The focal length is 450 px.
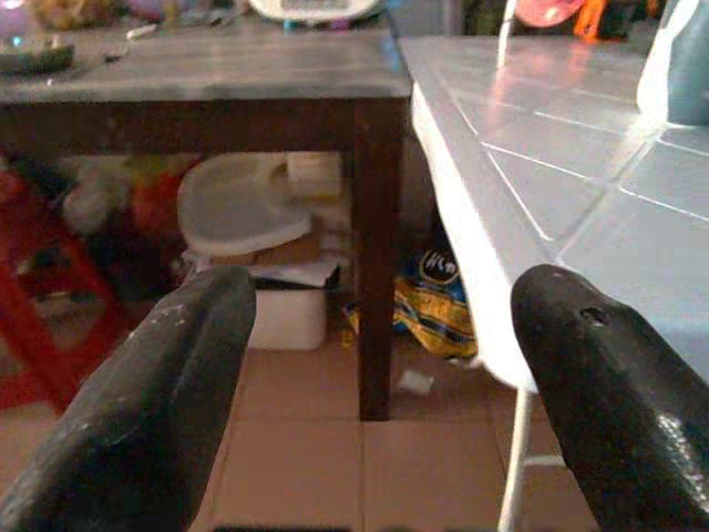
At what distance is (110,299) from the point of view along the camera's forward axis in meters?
1.081

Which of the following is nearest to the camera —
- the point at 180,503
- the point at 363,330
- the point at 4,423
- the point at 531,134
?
the point at 180,503

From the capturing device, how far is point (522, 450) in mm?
691

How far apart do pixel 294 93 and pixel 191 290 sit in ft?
1.563

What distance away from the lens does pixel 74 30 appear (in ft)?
2.756

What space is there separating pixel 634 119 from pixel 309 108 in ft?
1.092

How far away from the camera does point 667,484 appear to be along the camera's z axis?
0.056 metres

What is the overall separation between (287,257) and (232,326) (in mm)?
912

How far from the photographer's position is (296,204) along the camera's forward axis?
1.100m

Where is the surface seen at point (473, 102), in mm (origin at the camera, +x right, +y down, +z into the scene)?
(110, -159, 435)

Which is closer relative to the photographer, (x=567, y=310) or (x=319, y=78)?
(x=567, y=310)

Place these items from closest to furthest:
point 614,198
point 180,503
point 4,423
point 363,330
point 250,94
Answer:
1. point 180,503
2. point 614,198
3. point 250,94
4. point 363,330
5. point 4,423

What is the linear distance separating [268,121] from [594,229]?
41.2 centimetres

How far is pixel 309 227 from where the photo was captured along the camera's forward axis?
105.5 centimetres

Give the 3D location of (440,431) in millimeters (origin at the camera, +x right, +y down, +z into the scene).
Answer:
(169, 347, 943)

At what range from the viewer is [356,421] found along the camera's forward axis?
960mm

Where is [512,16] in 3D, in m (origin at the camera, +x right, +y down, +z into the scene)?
(0.257, -0.422, 0.754)

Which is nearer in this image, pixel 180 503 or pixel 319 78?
pixel 180 503

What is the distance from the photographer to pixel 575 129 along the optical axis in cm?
36.9

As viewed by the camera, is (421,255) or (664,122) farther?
(421,255)

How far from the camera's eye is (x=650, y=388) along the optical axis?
0.062 m

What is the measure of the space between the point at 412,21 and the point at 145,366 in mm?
1168

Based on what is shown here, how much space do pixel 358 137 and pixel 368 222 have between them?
0.423 feet
